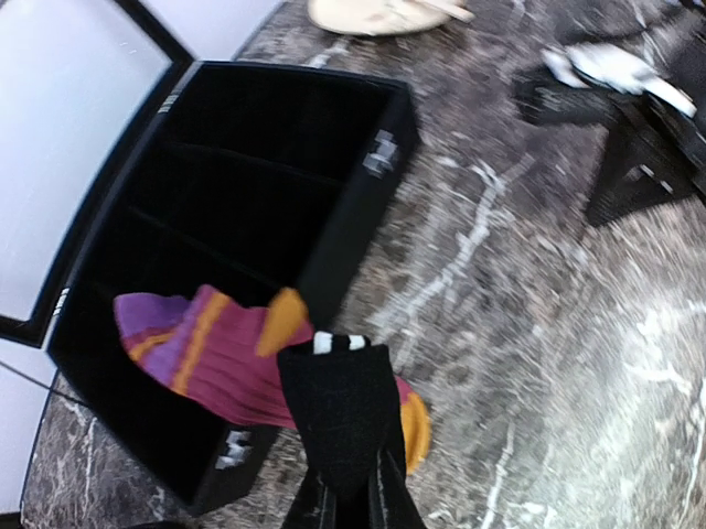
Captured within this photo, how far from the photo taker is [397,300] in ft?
0.952

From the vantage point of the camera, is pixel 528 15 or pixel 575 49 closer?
pixel 575 49

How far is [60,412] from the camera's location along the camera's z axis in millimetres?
370

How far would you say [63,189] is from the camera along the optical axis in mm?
314

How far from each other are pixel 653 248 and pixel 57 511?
0.732 metres

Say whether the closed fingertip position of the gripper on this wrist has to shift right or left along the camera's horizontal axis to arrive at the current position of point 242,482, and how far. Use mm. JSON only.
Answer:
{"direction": "left", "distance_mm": 81}

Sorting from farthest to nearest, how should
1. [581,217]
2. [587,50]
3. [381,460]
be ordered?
[581,217]
[587,50]
[381,460]

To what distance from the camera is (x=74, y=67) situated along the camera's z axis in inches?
10.70

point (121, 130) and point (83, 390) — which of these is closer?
point (83, 390)

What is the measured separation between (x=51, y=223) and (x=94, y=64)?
0.170 m

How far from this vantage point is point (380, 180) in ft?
0.887

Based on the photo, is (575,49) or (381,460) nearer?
(381,460)

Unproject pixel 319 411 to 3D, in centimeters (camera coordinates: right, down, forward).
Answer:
(-0.6, 3.4, 8.3)

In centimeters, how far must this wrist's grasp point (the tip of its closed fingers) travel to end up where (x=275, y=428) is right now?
20.0

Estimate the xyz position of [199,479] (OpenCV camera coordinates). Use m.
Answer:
(-0.107, 0.159, 0.236)

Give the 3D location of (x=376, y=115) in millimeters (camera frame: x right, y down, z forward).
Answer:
(26, -121, 287)

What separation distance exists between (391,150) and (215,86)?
214 mm

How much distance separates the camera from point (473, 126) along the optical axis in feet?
1.030

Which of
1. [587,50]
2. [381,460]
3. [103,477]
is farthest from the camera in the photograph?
[103,477]

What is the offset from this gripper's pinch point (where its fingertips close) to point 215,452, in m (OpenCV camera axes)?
(-0.086, 0.068, 0.125)

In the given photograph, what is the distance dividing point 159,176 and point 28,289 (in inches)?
7.68

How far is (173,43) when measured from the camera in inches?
12.77

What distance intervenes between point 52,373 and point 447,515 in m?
0.498

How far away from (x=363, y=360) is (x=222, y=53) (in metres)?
0.517

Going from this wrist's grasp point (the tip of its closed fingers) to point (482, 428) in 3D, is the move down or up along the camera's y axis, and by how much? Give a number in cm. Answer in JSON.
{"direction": "down", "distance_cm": 6.3}

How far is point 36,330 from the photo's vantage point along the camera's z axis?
0.294 meters

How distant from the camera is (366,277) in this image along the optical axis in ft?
0.994
